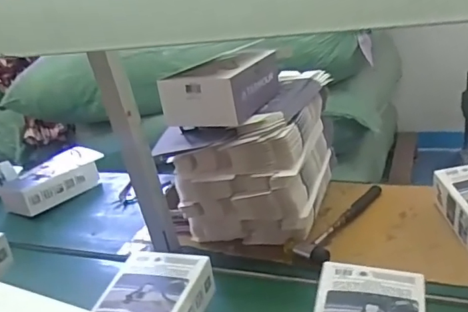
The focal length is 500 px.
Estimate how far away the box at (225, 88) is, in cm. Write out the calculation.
Opposite edges: (162, 107), (278, 79)
Physical size ≈ 22.7 cm
Size in pixels = √((278 − 162)² + (107 − 79)²) = 119 px
Distance = focal length × physical size / size in pixels = 500 × 22.7 / 119 = 95.4 cm
